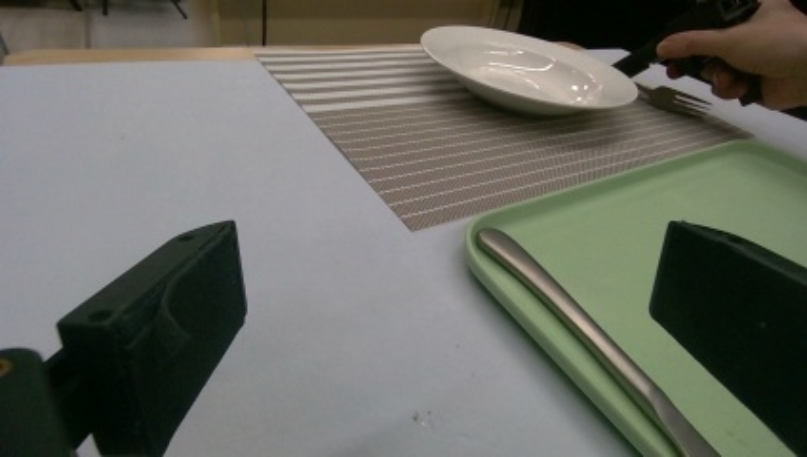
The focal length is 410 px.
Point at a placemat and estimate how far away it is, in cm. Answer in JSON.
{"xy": [455, 151], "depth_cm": 31.2}
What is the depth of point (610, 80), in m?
0.416
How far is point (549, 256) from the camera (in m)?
0.228
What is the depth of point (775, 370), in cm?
7.0
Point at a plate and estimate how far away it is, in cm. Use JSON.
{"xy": [530, 67], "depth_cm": 46.7}
